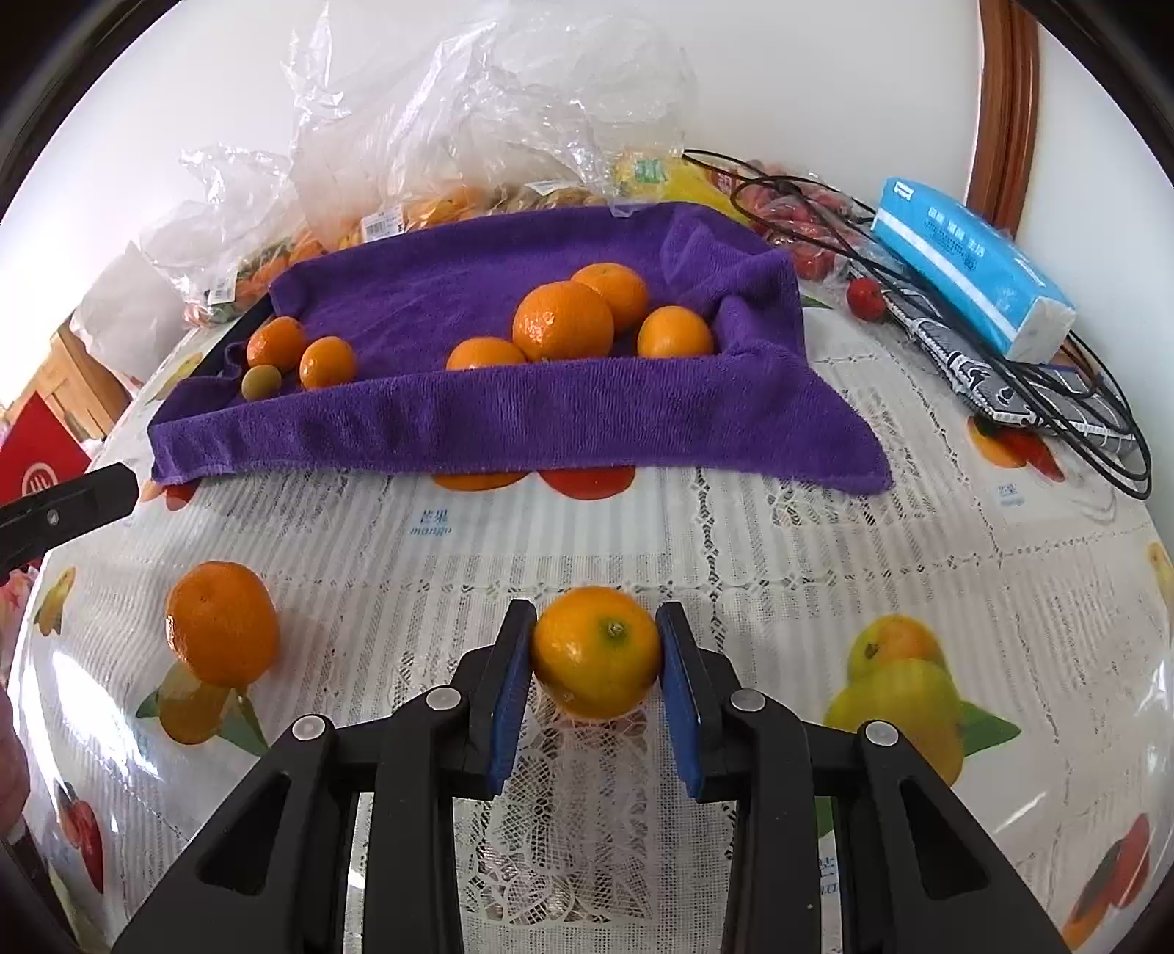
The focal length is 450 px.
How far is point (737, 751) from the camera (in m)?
0.068
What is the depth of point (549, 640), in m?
0.099
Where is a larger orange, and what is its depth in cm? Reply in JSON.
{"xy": [596, 643], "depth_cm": 9.6}
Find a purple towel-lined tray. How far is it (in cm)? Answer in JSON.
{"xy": [752, 405], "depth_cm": 14.5}
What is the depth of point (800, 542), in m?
0.141
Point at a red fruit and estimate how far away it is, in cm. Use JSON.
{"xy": [866, 299], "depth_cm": 22.1}
